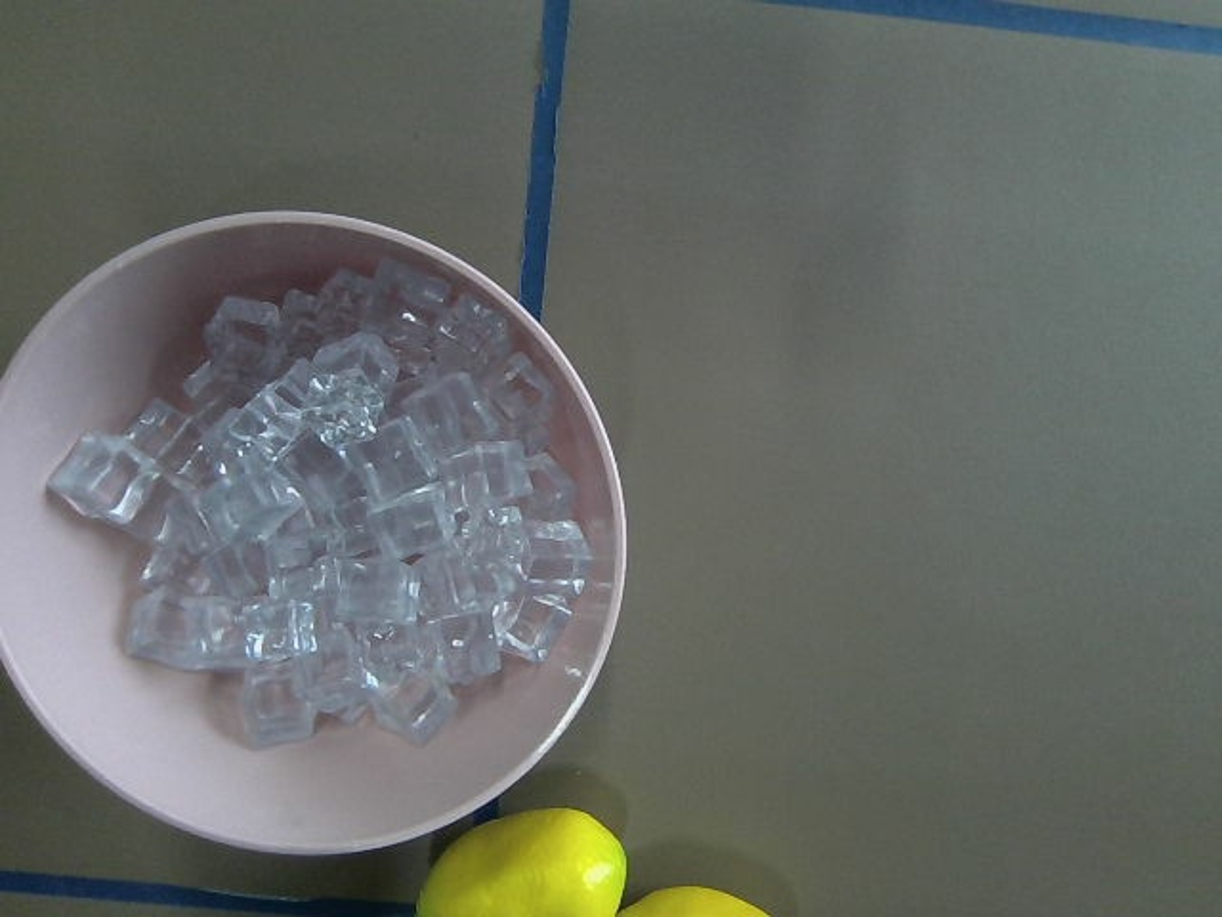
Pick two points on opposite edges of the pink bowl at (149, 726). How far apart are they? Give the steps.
Physical span ≈ 19.9 cm
Edge pixels: (313, 214), (313, 853)
Span in the image = 853 − 214 = 639 px
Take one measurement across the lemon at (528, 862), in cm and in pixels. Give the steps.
Physical span ≈ 7.7 cm
Edge pixels: (436, 862), (625, 862)
Span in the image = 625 − 436 = 189 px
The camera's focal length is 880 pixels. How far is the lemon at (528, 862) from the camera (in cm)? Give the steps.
Depth = focal length × physical span / span in the image = 880 × 7.7 / 189 = 35.9 cm
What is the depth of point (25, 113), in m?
0.35
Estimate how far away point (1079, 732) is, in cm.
38.4
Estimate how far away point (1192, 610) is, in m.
0.38
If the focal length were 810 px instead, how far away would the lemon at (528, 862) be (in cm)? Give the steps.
Depth = focal length × physical span / span in the image = 810 × 7.7 / 189 = 33.0 cm
